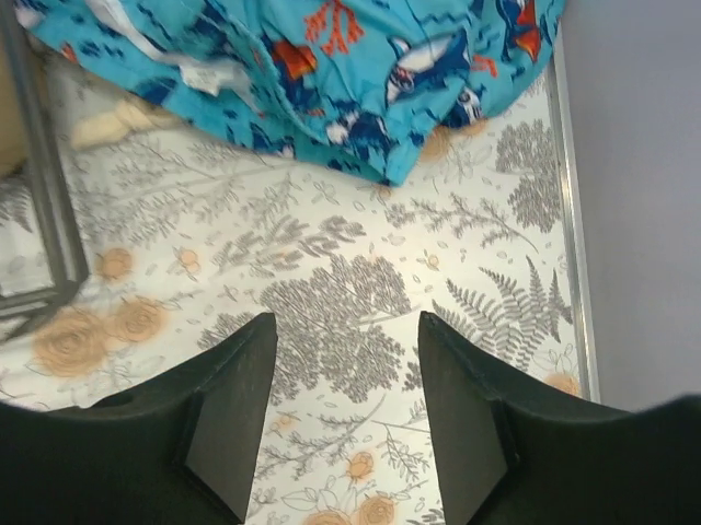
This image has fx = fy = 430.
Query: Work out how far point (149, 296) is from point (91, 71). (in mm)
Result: Estimated: 138 mm.
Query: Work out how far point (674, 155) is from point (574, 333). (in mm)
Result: Estimated: 152 mm.
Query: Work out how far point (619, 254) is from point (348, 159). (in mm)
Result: Estimated: 243 mm.
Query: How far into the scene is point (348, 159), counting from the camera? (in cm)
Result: Depth: 30.4 cm.
